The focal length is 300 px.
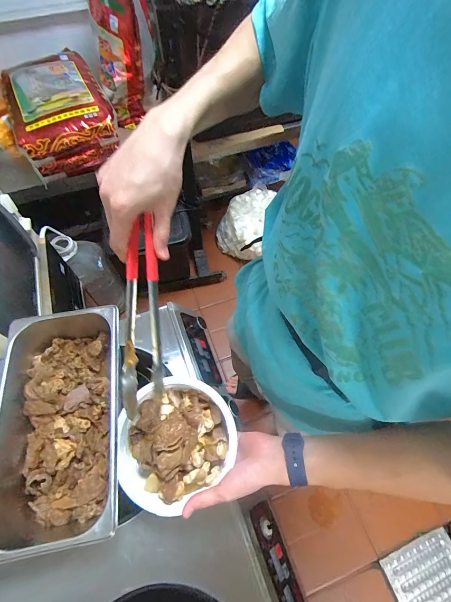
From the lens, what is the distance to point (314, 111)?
246 mm

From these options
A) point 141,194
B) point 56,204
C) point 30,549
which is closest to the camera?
point 141,194

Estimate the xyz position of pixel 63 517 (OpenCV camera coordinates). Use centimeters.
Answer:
(-22.9, 30.7, 43.0)

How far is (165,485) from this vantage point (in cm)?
40.0

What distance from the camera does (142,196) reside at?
0.31 m

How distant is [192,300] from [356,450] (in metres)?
1.29

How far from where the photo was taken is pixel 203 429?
1.438 ft

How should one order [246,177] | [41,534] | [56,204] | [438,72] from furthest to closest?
[246,177], [56,204], [41,534], [438,72]

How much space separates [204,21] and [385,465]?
46.29 inches

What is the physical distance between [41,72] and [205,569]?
177.3 centimetres

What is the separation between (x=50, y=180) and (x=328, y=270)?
1434 mm

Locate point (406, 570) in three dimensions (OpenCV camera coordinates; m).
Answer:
(0.673, 0.998, 1.114)

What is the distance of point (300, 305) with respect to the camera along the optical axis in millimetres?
323

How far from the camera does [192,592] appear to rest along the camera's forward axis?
41.3 cm

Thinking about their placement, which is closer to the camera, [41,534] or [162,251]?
[162,251]

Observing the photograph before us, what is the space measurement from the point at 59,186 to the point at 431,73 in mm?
1514

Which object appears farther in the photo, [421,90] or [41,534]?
[41,534]

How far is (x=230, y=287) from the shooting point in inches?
63.64

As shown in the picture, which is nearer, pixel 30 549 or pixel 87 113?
pixel 30 549

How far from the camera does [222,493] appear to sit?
1.221ft

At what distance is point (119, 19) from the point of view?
3.674 ft

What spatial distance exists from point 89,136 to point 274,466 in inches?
51.05

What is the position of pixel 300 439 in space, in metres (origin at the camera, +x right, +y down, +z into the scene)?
(0.095, 0.175, 0.380)
